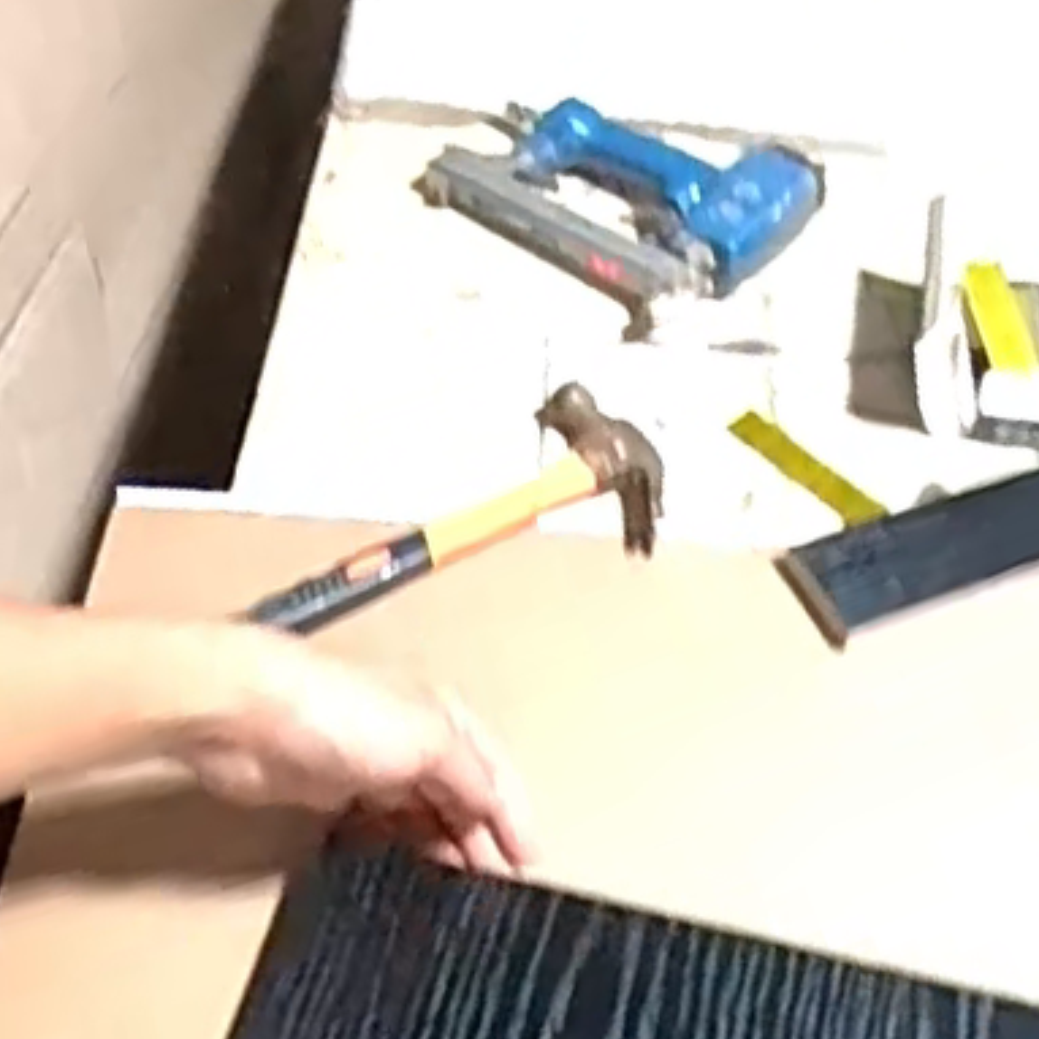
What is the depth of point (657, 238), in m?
0.869
